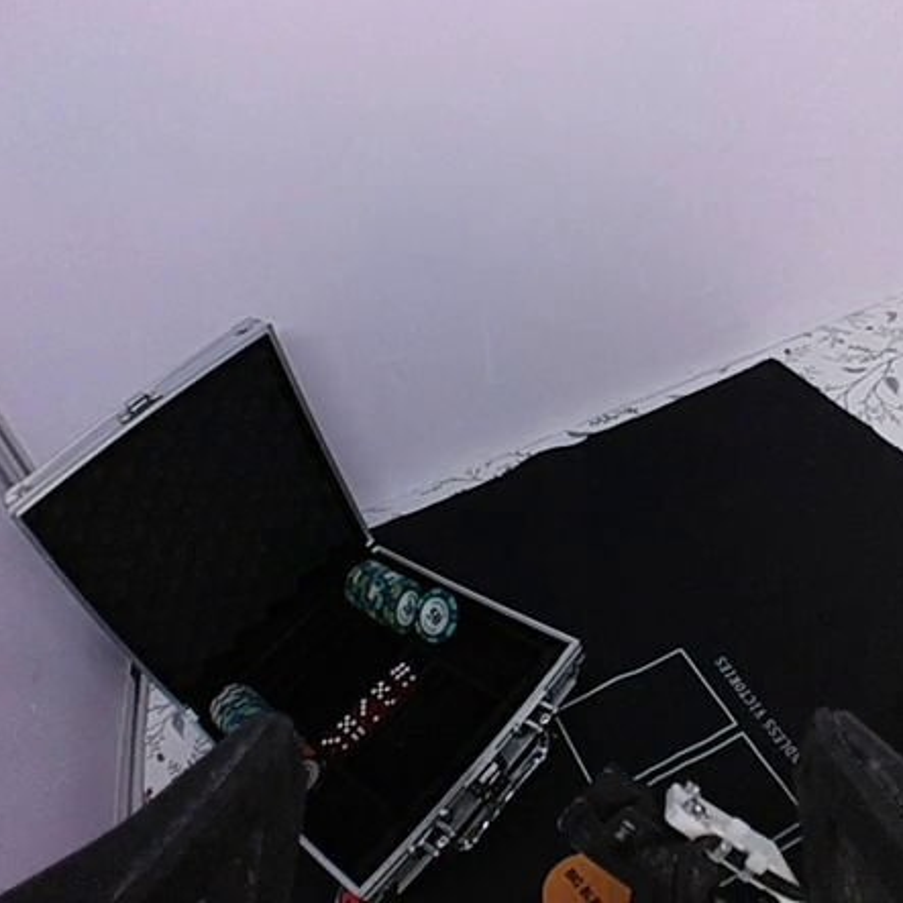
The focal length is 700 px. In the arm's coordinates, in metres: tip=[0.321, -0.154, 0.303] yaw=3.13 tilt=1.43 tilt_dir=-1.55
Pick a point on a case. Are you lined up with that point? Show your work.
Case: pixel (198, 520)
Going straight down, the gripper lands: below the picture
Offset right in the picture ≈ -0.266 m
Offset up in the picture ≈ 0.255 m
Picture right, in the arm's axes = (cos(yaw), sin(yaw)) = (cos(3.13), sin(3.13)) = (-1.000, 0.012)
Picture up, in the arm's axes = (-sin(yaw), cos(yaw)) = (-0.012, -1.000)
Move = offset right × picture right + offset up × picture up = -0.266 × (-1.000, 0.012) + 0.255 × (-0.012, -1.000) = (0.263, -0.258) m
Target = tip + move = (0.321, -0.154) + (0.263, -0.258) = (0.584, -0.412) m
Length of the move = √(0.263² + (-0.258)²) = 0.368 m
Lined up (within 0.02 m)? 0.368 ≥ 0.02, so no
